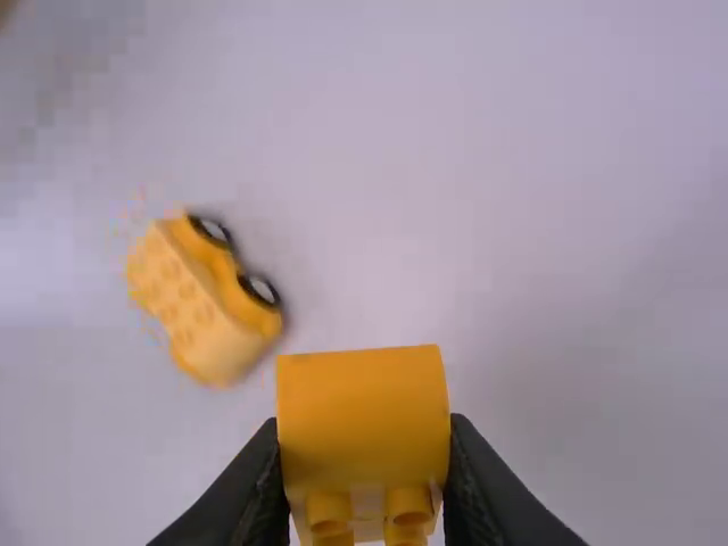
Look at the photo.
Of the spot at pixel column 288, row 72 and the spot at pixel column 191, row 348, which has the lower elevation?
the spot at pixel column 288, row 72
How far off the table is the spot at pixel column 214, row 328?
4.0 cm
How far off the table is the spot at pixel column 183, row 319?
4.0 cm
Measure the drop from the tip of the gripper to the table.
12.4 cm
